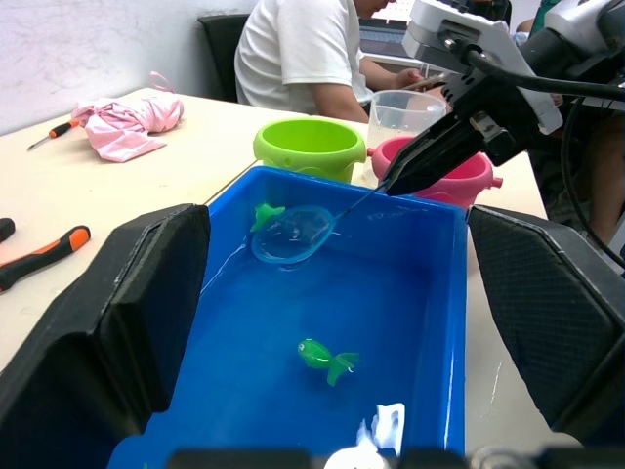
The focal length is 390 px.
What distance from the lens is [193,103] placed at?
77.3 centimetres

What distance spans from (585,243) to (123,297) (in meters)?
0.078

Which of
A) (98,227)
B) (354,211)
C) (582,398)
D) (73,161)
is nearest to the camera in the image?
(582,398)

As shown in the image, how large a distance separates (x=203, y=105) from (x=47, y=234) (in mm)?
460

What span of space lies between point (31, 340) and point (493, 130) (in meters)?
0.244

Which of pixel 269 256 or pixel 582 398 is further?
pixel 269 256

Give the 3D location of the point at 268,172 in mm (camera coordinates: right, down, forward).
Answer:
(-38, -54, 341)

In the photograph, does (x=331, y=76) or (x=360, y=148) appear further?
(x=331, y=76)

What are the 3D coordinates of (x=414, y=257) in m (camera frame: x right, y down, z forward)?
(0.085, 0.019, 0.317)

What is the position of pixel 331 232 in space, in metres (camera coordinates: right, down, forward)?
(0.018, -0.002, 0.343)

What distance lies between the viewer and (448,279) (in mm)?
235

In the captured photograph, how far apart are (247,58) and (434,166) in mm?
818

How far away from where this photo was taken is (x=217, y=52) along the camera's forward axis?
965 mm

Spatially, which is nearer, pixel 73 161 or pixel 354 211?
pixel 354 211

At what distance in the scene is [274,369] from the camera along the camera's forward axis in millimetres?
249

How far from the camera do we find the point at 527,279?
72 mm

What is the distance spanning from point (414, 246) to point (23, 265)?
32.8 cm

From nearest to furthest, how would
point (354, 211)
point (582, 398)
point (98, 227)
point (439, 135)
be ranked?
point (582, 398) < point (439, 135) < point (354, 211) < point (98, 227)

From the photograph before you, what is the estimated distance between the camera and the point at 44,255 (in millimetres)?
338

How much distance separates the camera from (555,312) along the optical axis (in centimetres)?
6.5

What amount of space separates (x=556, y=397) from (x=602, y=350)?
14 millimetres

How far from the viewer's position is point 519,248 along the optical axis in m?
0.075

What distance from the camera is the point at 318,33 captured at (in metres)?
0.869
